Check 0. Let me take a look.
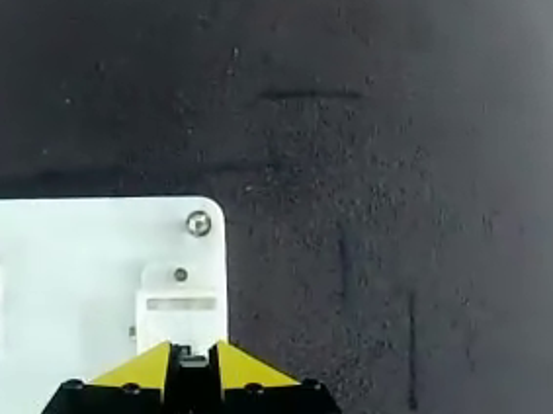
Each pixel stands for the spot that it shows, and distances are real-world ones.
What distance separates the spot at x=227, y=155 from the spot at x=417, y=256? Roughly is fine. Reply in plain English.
Just about 0.09 meters.
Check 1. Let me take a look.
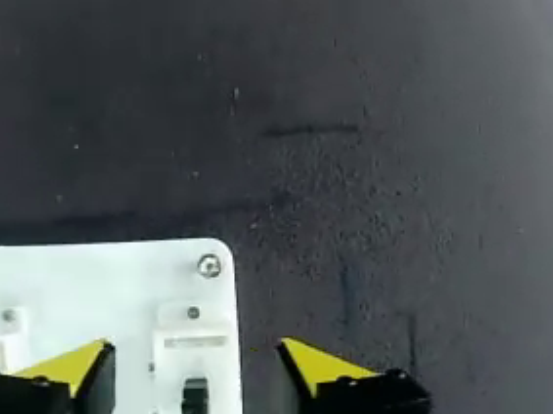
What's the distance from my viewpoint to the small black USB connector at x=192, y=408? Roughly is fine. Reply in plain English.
0.12 meters from the camera.
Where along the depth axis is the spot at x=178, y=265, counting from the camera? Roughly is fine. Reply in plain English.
It's about 0.16 meters away.
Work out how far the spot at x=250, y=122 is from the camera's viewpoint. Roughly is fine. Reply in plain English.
Approximately 0.18 meters.
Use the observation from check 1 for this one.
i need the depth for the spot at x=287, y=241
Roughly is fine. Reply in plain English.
Around 0.18 meters.
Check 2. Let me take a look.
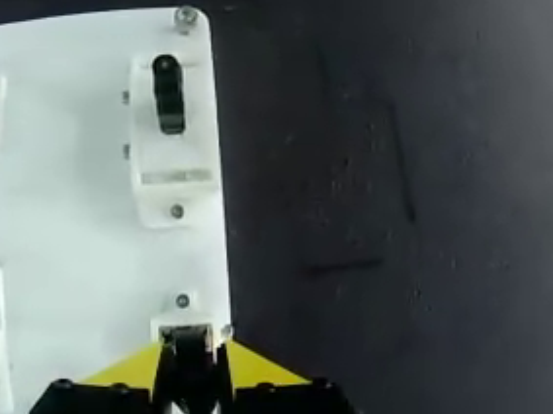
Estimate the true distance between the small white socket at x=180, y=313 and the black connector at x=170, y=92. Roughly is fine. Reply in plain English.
roughly 0.08 meters
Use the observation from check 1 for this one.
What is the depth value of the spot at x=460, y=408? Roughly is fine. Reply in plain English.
It's about 0.18 meters away.
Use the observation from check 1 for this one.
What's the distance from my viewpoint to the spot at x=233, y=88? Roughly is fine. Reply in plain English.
The spot at x=233, y=88 sits about 0.18 meters away.
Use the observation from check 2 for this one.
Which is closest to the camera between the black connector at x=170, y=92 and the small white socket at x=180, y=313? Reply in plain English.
The black connector, I think.
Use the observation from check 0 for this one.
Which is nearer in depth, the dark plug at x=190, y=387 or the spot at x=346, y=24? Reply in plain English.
The dark plug at x=190, y=387 is nearer the lens.
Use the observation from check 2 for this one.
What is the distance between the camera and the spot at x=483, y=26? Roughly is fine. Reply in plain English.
I'd estimate 0.21 meters.
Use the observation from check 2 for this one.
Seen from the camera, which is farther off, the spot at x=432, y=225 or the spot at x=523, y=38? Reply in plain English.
I think the spot at x=523, y=38.
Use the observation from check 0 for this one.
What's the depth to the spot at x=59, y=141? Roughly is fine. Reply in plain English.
0.15 meters, roughly.
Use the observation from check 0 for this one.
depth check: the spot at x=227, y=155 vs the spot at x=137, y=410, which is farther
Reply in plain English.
The spot at x=227, y=155 is the more distant one.
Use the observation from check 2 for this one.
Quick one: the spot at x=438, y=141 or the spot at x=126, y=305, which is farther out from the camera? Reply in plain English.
The spot at x=438, y=141 is deeper.
